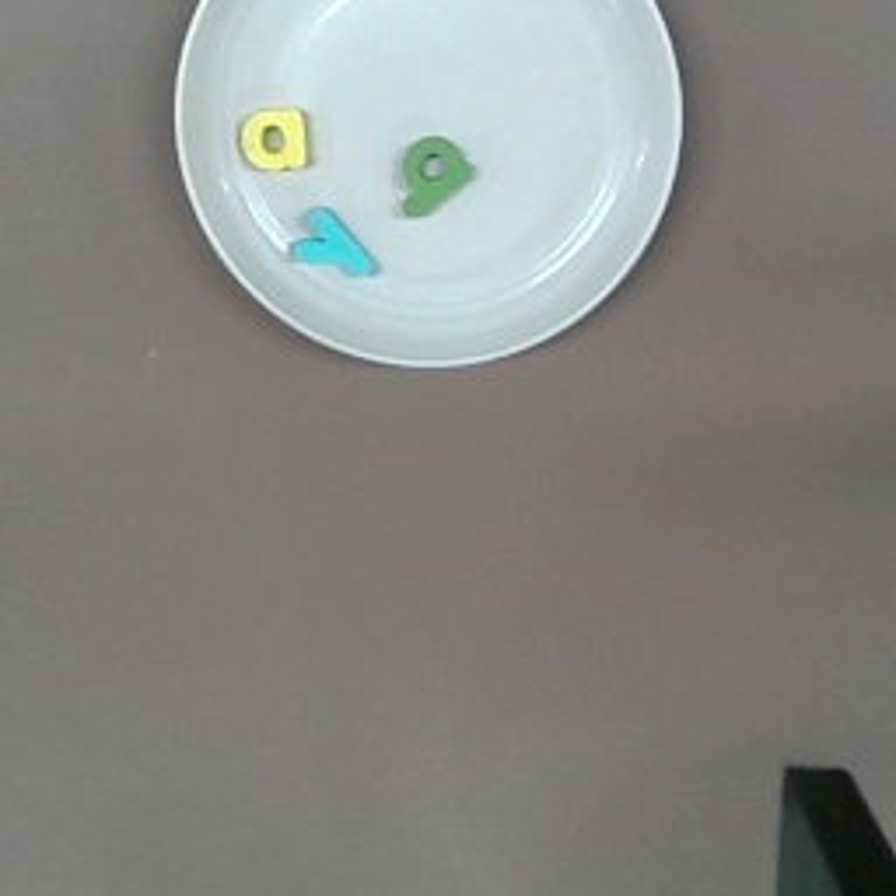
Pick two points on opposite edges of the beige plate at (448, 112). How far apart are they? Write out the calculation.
Physical size: about 19.9 cm
Edges: (175, 143), (679, 87)
Apparent size = sqrt((679 - 175)^2 + (143 - 87)^2) = 507 px
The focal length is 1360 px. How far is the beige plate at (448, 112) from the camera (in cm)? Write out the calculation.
Distance from the camera = focal length * physical size / apparent size = 1360 * 19.9 / 507 = 53.4 cm
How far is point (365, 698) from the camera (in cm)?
61.8
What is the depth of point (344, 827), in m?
0.64
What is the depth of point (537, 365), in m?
0.58
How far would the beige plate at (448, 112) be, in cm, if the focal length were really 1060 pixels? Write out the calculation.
Distance from the camera = focal length * physical size / apparent size = 1060 * 19.9 / 507 = 41.6 cm
